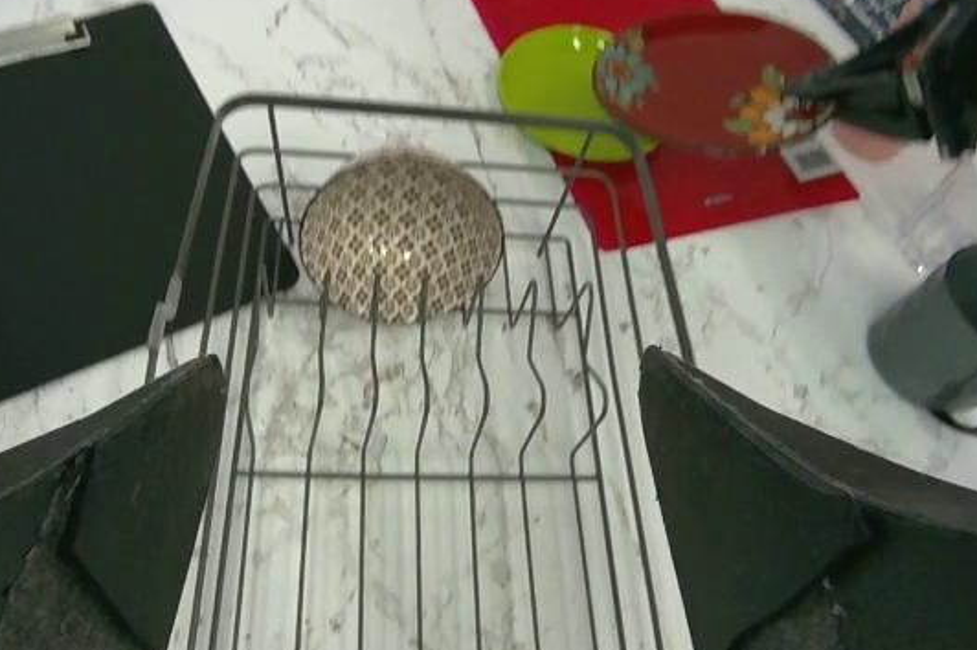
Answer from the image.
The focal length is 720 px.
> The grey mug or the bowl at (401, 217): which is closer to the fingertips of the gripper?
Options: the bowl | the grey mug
the bowl
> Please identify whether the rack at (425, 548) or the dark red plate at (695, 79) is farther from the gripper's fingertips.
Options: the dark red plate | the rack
the dark red plate
